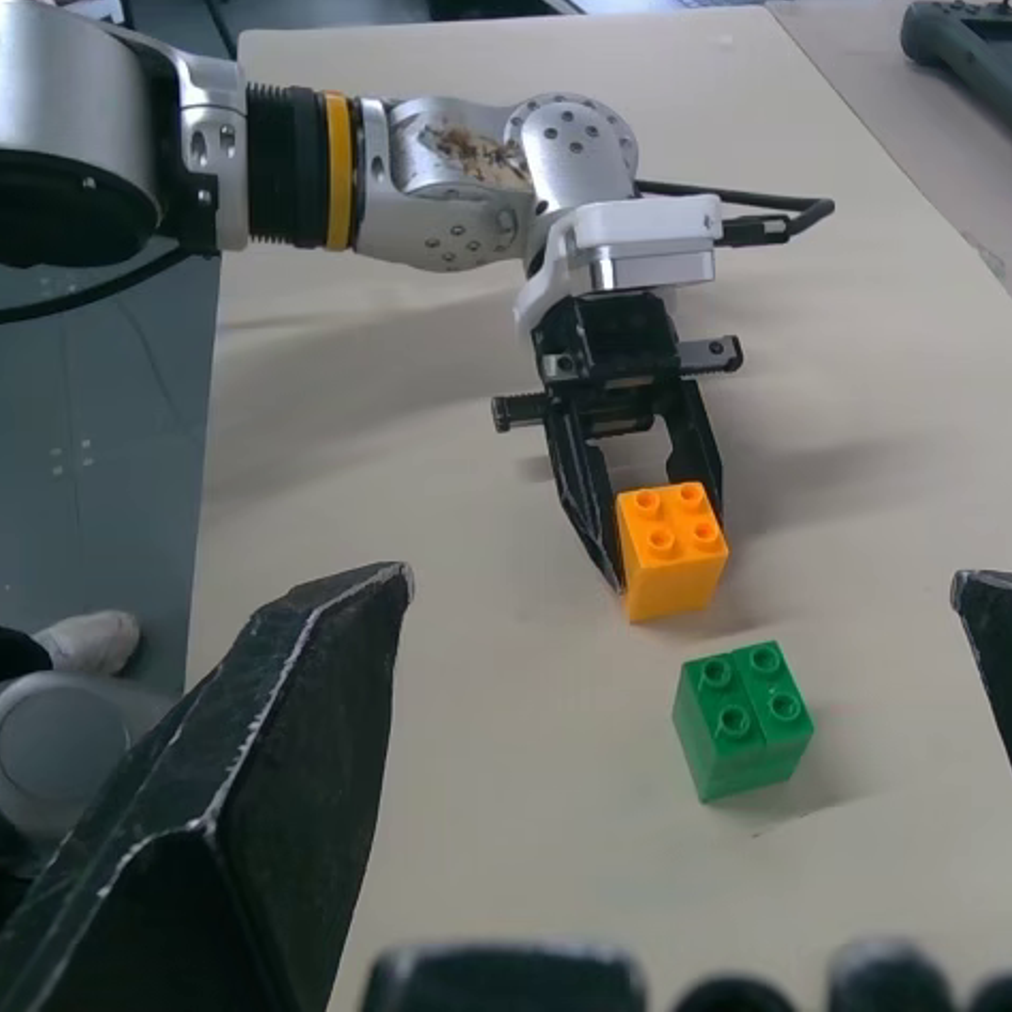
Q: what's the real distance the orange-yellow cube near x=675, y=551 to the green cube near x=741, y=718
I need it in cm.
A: The Euclidean distance from the orange-yellow cube near x=675, y=551 to the green cube near x=741, y=718 measures 5.8 cm.
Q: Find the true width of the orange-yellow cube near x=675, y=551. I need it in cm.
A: A grasp on the orange-yellow cube near x=675, y=551 requires a jaw opening of about 3.3 cm.
